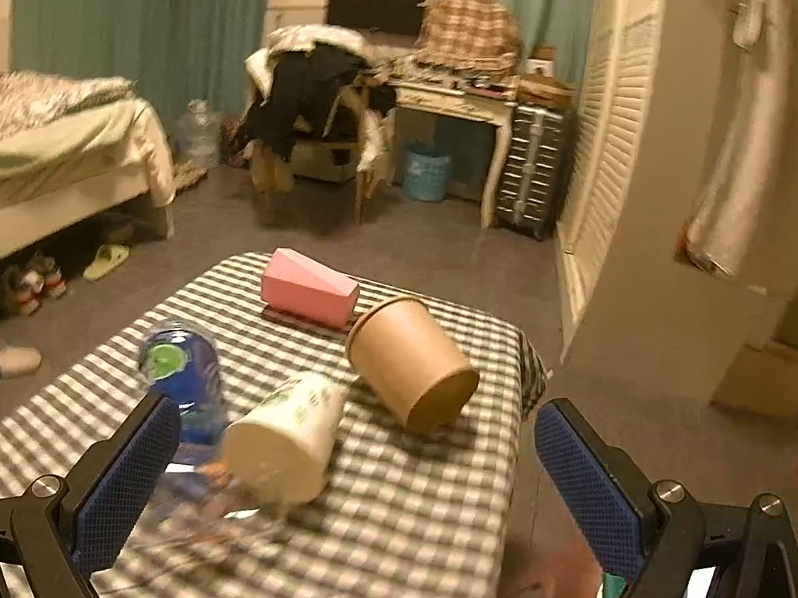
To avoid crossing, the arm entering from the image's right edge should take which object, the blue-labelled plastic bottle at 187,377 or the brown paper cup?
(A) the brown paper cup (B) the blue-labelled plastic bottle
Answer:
(A) the brown paper cup
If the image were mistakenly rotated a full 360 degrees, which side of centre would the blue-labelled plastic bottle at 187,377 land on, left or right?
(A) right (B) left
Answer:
(B) left
